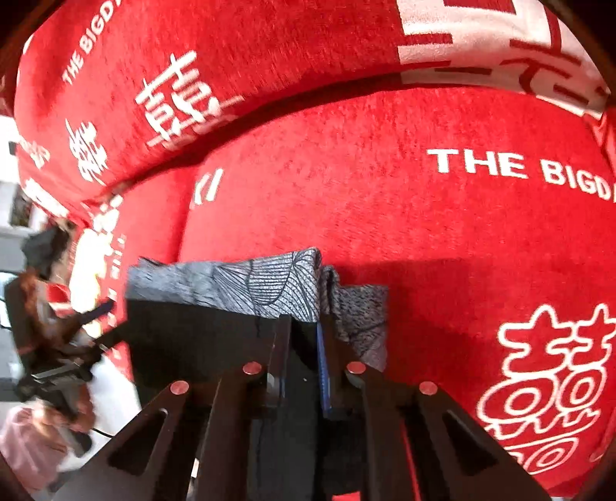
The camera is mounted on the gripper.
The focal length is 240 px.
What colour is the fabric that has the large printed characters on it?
The fabric is red.
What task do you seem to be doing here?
You seem to be folding or picking up a piece of clothing.
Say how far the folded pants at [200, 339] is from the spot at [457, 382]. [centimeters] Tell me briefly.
I get 19.0 centimeters.
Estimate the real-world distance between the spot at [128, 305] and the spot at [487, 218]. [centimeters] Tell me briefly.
I'd say 35.0 centimeters.
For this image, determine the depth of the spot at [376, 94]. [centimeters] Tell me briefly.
Maybe 20.5 centimeters.
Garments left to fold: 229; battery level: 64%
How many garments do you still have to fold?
You still have 229 garments to fold.
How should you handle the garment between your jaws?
Grip it firmly through its layers and move it slowly so that it doesn't slip or come unfolded.
